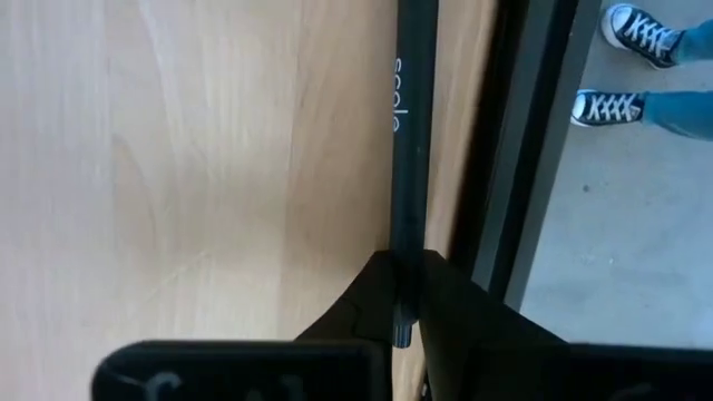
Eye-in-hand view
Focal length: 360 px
1. What's the distance from my viewpoint to the spot at x=330, y=41?
a: 137 mm b: 86 mm c: 54 mm
b
2. In this picture, how far from the camera is the spot at x=381, y=78?
a: 89 mm b: 186 mm
a
3. What's the camera depth reading for the spot at x=334, y=127?
a: 92 mm b: 22 mm c: 45 mm d: 188 mm
a
4. What is the distance between the camera and the spot at x=251, y=301?
a: 207 mm b: 104 mm c: 52 mm d: 26 mm
b
5. Say whether the spot at x=352, y=131 is located less than 60 mm from the camera that shot this.
a: Yes b: No
b
6. What depth does the camera see the spot at x=162, y=121 at?
a: 56 mm b: 89 mm c: 228 mm d: 143 mm
b
